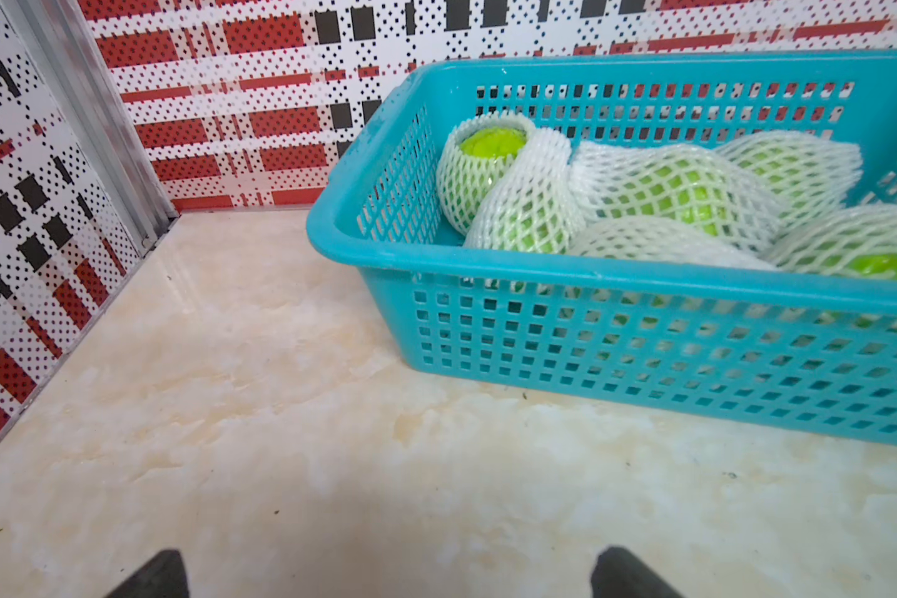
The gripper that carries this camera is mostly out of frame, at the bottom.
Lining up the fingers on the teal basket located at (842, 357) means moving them 6.8 inches right and 0.3 inches up.
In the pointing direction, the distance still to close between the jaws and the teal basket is 3.0 inches.
